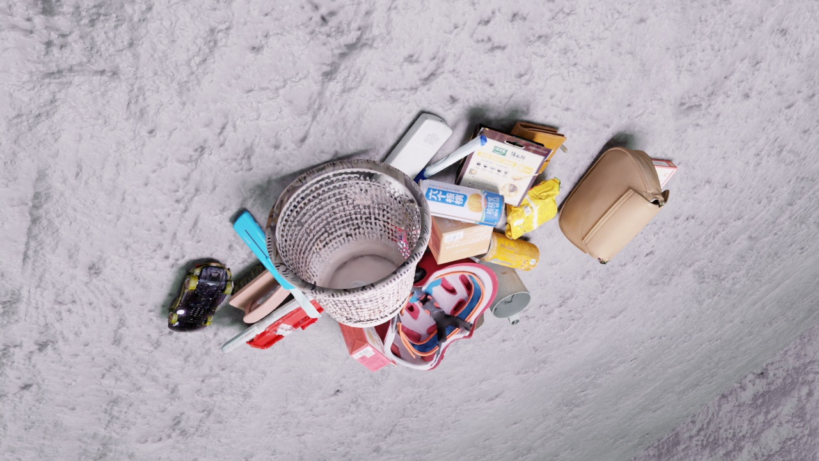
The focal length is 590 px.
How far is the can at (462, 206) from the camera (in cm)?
91.3
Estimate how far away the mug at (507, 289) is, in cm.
118.9
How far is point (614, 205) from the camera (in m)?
1.009
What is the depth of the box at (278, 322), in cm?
102.3
